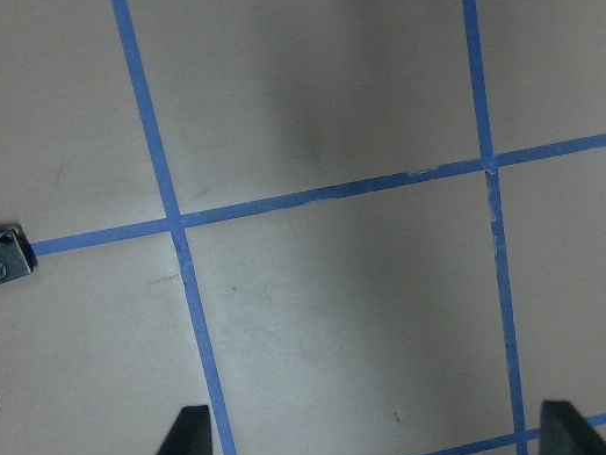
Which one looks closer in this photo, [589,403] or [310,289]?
[310,289]

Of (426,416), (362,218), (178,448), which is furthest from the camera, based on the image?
(426,416)

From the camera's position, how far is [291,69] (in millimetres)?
383

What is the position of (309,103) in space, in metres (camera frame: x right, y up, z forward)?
(0.005, 0.089, 0.388)

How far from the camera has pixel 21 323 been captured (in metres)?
0.410

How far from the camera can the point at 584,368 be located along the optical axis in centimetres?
44.4

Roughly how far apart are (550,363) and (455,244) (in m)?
0.137

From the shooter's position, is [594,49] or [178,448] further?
[594,49]

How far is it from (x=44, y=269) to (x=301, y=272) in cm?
18.7

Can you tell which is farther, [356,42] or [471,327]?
[471,327]

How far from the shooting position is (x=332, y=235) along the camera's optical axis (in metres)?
0.409

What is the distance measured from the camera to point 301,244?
1.341 feet

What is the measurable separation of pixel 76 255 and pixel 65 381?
0.326 feet

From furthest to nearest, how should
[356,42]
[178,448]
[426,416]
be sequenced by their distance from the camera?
1. [426,416]
2. [356,42]
3. [178,448]

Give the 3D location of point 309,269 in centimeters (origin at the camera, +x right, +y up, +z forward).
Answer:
(0.5, -3.2, 41.3)

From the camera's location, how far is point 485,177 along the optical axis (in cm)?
40.6

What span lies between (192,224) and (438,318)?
206 millimetres

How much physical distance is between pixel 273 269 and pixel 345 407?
0.429 ft

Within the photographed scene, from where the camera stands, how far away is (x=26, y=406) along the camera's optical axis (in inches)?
16.64

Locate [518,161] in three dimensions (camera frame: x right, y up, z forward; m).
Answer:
(0.165, 0.050, 0.405)

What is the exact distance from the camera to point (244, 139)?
1.282 feet

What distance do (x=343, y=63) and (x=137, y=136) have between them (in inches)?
6.10

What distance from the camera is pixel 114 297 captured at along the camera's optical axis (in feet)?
1.342
